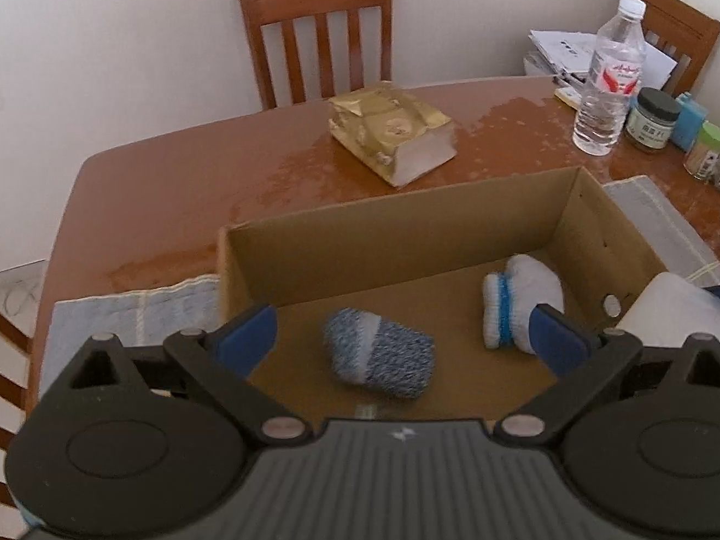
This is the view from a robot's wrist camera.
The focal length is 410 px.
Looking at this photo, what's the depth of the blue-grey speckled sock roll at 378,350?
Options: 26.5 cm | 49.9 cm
26.5 cm
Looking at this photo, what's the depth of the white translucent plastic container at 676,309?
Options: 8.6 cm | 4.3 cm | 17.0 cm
17.0 cm
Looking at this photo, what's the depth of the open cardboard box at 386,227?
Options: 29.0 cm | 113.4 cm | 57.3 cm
29.0 cm
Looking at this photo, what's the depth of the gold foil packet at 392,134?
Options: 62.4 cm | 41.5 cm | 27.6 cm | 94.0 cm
41.5 cm
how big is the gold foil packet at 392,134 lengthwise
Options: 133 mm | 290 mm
133 mm
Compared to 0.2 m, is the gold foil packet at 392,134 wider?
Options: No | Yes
No
